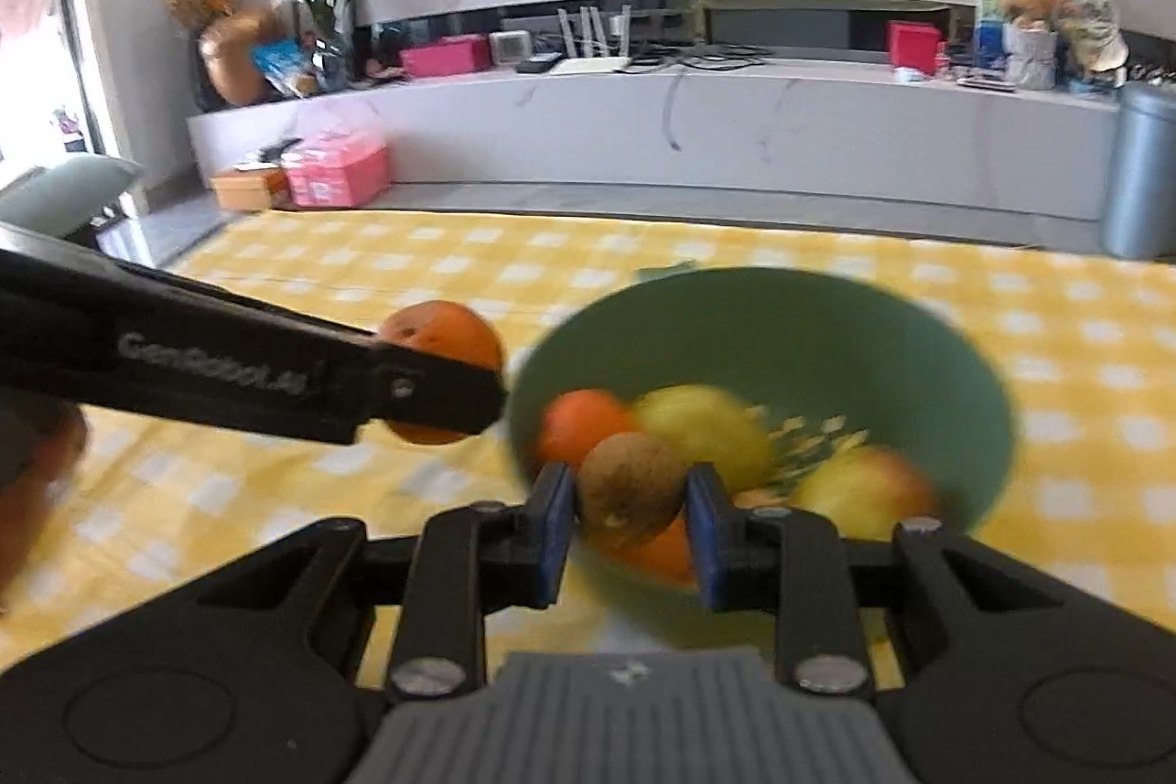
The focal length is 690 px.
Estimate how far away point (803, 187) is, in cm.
167.8
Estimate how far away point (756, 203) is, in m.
1.65
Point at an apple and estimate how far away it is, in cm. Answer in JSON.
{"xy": [867, 488], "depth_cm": 23.0}
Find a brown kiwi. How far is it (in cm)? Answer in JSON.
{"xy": [631, 489], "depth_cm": 13.6}
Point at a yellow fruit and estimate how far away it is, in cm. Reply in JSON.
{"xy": [706, 437], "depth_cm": 26.2}
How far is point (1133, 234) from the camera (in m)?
1.25
